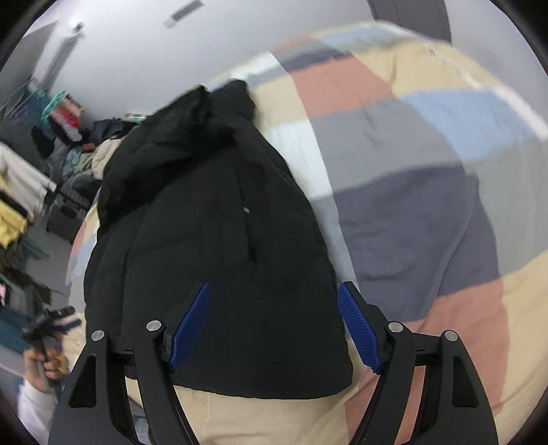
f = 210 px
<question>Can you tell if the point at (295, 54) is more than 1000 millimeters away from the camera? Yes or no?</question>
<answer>No.</answer>
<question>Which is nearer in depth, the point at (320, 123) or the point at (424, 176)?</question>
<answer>The point at (424, 176).</answer>
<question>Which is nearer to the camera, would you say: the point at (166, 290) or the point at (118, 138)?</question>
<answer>The point at (166, 290).</answer>
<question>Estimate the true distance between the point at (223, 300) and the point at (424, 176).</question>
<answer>245 millimeters.</answer>
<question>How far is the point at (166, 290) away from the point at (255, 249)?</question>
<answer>109 millimeters.</answer>
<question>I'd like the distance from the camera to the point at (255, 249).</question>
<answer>197 millimeters.</answer>
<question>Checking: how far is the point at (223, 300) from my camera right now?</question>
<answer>177 millimeters.</answer>
